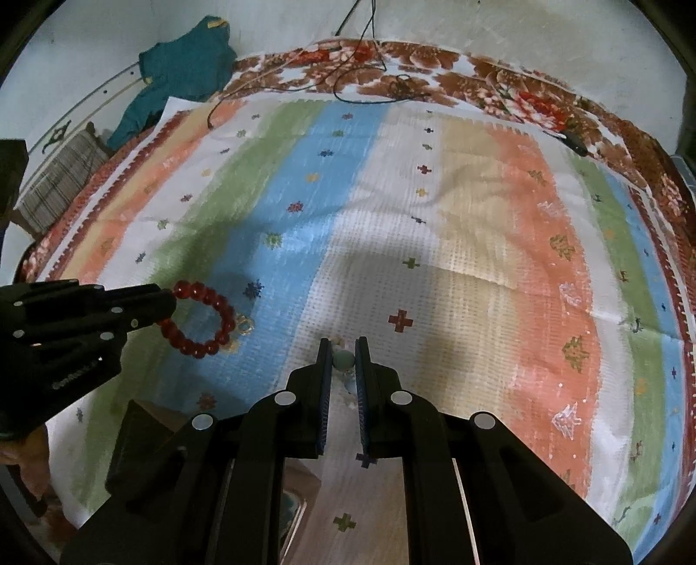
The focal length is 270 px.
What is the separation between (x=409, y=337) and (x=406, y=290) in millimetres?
43

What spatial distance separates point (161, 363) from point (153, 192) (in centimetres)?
31.6

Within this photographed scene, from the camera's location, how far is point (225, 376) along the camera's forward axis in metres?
0.207

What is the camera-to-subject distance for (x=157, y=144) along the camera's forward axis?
47.1 cm

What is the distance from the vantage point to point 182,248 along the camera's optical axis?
0.917 feet

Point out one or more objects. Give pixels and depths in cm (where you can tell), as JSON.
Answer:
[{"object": "bracelet", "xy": [205, 320]}, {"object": "small gold charm", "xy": [245, 325], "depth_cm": 23.1}]

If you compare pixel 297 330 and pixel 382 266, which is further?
pixel 382 266

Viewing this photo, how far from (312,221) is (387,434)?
249 mm

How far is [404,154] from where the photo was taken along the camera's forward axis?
346 mm

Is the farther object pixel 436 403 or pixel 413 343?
pixel 413 343

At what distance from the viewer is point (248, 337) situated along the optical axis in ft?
0.736

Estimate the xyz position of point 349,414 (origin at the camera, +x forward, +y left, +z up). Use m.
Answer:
(0.187, -0.002, -0.099)

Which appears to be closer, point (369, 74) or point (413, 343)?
point (413, 343)

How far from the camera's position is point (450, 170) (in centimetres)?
32.4

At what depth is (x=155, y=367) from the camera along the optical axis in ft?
0.671

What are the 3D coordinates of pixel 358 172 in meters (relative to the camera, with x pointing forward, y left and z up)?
(0.327, -0.014, 0.144)

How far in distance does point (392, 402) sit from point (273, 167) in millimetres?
363

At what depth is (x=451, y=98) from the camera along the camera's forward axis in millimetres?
457
